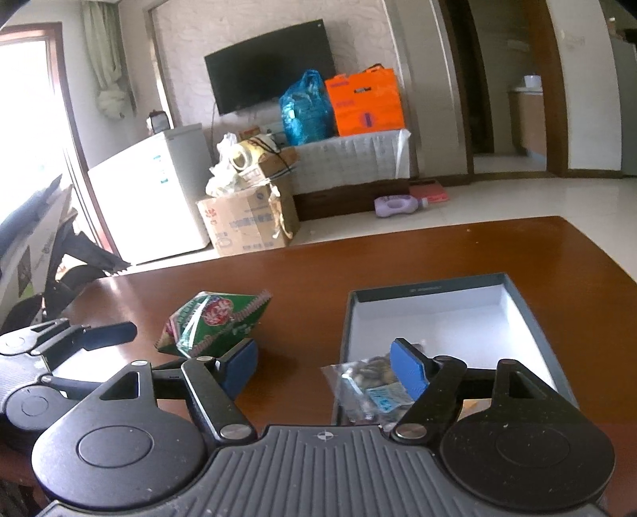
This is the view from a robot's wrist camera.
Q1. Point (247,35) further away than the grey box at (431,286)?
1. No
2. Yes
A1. 2. Yes

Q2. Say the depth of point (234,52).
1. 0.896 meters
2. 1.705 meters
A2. 2. 1.705 meters

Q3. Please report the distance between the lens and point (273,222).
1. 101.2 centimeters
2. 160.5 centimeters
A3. 2. 160.5 centimeters

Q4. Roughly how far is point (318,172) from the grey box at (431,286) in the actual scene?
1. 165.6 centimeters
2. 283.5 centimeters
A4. 1. 165.6 centimeters

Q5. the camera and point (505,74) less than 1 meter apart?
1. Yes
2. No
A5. 2. No

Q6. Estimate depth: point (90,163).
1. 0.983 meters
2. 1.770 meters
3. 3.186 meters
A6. 2. 1.770 meters

